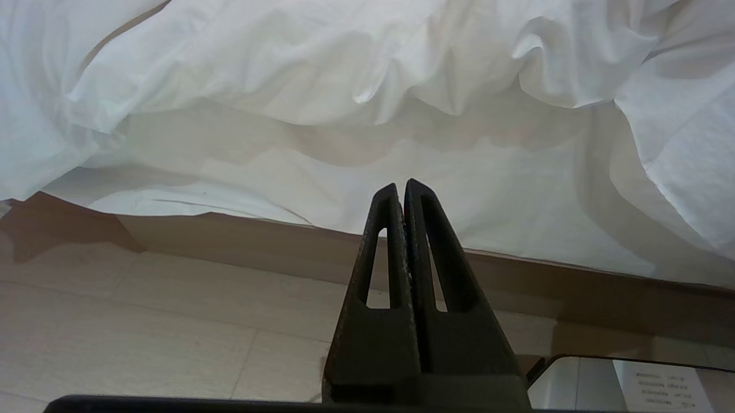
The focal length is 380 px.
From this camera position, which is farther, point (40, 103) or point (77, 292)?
point (77, 292)

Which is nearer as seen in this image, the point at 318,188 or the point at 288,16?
the point at 288,16

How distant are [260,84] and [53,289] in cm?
78.7

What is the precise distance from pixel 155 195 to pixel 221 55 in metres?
0.337

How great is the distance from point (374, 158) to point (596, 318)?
0.544 meters

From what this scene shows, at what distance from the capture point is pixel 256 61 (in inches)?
13.26

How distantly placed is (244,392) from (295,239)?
29.9 centimetres

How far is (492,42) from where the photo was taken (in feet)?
0.924

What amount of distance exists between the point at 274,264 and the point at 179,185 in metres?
0.262

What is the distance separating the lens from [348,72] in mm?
332

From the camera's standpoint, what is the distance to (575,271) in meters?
0.555

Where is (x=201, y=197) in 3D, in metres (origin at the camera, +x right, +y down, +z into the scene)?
(-0.251, -0.013, 0.568)

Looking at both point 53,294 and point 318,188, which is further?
point 53,294

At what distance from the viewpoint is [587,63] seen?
292 millimetres

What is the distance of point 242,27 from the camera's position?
330 millimetres

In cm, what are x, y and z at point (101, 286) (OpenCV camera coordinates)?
(-56.9, 17.3, 79.7)

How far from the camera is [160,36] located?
34.6 cm

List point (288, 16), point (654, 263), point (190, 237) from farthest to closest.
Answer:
1. point (190, 237)
2. point (654, 263)
3. point (288, 16)

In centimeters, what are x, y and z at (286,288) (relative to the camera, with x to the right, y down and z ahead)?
(-16.9, 17.1, 78.1)

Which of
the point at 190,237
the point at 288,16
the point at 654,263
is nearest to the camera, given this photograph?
the point at 288,16

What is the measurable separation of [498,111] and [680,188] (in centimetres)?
18.1

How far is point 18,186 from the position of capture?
1.501ft

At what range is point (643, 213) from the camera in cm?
39.2
